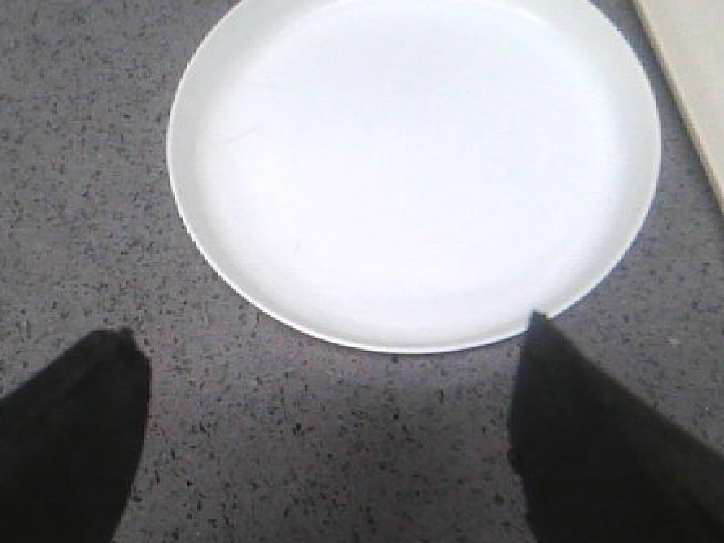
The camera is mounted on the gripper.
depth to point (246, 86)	33 centimetres.
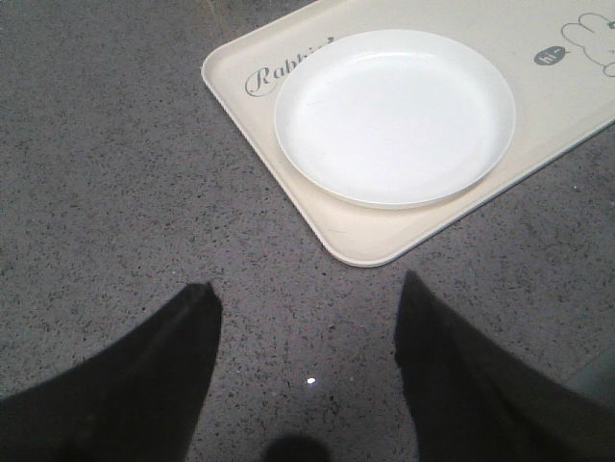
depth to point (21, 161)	41 centimetres.
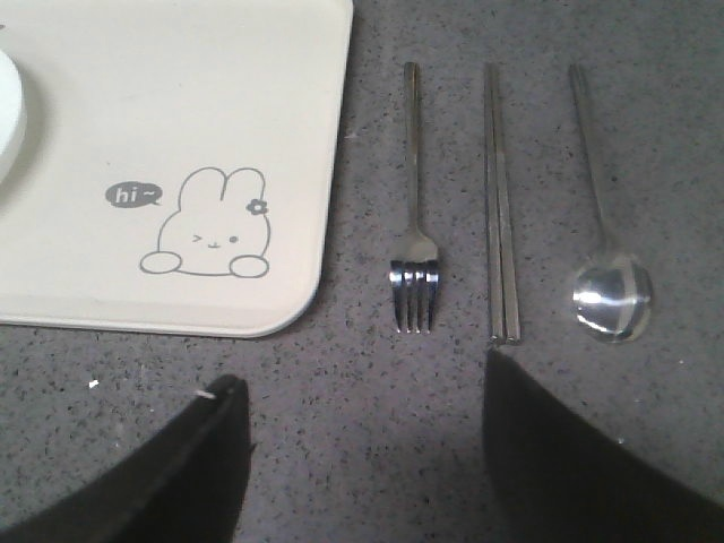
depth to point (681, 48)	36 centimetres.
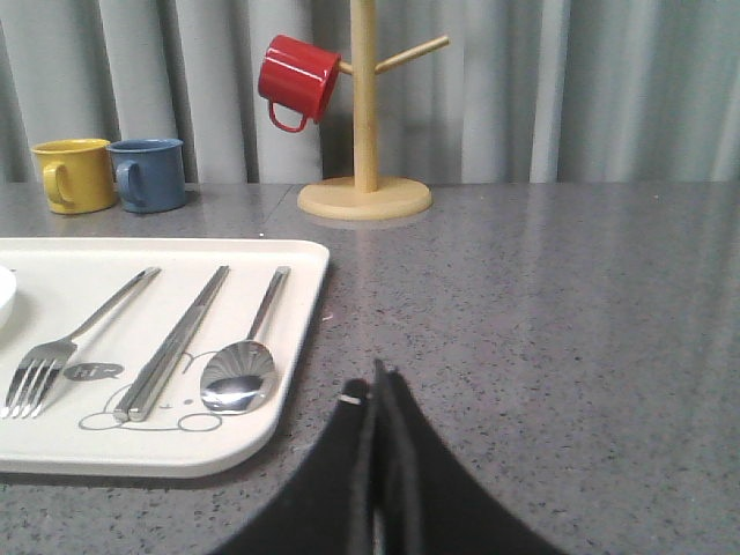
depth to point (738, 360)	32 centimetres.
